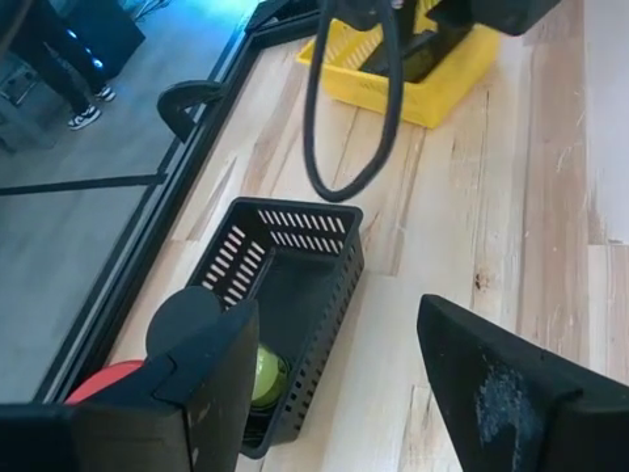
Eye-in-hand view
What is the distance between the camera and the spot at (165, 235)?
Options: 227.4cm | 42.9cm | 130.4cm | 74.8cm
42.9cm
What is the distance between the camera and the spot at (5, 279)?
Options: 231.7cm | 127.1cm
231.7cm
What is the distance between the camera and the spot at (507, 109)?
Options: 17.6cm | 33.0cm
33.0cm
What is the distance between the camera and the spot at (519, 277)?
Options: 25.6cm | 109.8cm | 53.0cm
25.6cm
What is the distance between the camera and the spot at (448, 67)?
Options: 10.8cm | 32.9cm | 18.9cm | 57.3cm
32.9cm
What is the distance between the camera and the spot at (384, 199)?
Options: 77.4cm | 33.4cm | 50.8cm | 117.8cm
33.4cm
